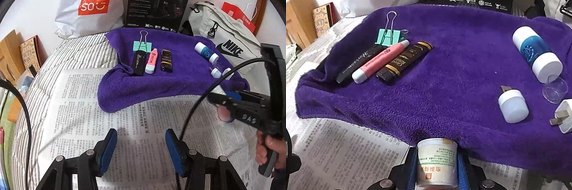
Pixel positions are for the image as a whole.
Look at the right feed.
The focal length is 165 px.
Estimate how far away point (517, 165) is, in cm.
11.1
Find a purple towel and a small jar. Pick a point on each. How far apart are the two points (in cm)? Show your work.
Purple towel: pixel (460, 78), depth ≈ 17.2 cm
Small jar: pixel (437, 161), depth ≈ 9.9 cm
Offset across the image ≈ 7.0 cm
Depth offset = 17.2 − 9.9 = 7.3 cm
Total distance = √(offset across the image² + depth offset²) = √(7.0² + 7.3²) = 10.1 cm
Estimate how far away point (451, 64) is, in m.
0.19
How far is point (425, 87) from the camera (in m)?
0.17
